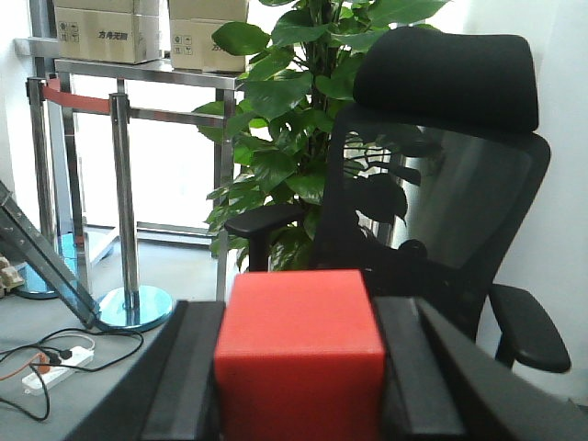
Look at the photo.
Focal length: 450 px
Along the viewing direction, how far away is the point at (177, 409)? Measure in centimetres.
8cm
Quick sanity check: the point at (66, 54) more than 400cm out from the camera? True or false?
False
i need the depth for the point at (286, 170)
Measure in centimetres.
139cm
Next: the point at (246, 73) or the point at (154, 281), which is closer to the camera?
The point at (246, 73)
